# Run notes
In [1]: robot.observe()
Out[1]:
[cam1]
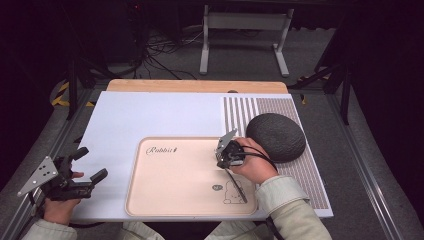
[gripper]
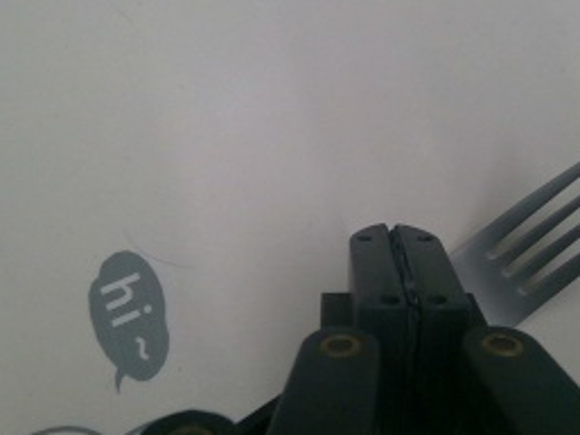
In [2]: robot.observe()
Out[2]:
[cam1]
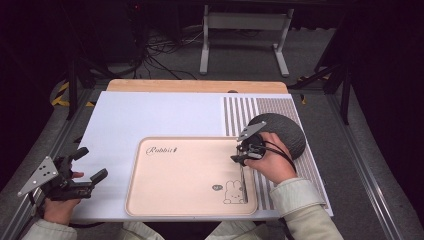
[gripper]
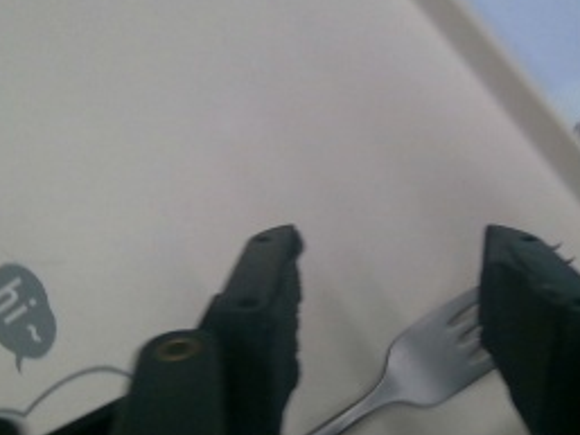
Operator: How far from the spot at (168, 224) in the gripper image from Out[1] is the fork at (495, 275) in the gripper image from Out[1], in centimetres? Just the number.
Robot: 8.5
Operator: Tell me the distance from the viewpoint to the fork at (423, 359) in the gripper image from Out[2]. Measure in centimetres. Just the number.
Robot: 14.6
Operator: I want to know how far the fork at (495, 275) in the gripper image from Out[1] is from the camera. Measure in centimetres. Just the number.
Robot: 11.8
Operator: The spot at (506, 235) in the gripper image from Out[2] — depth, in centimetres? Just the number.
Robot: 9.1
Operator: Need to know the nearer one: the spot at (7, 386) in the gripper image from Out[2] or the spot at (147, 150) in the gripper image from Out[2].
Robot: spot at (7, 386) in the gripper image from Out[2]
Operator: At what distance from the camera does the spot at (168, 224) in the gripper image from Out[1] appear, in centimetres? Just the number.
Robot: 13.3
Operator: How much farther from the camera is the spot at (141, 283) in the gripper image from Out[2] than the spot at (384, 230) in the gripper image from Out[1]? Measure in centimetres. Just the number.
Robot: 6.1
